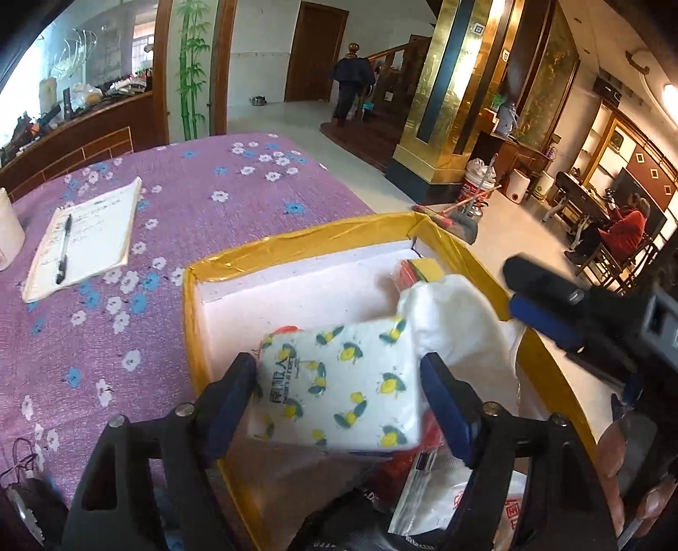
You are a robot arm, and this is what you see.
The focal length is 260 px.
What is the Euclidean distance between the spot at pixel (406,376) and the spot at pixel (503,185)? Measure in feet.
~11.9 ft
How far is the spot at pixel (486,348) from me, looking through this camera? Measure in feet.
~0.4 ft
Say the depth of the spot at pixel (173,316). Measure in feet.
~0.6 ft
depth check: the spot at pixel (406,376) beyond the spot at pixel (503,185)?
no
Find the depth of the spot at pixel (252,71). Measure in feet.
~9.5 ft
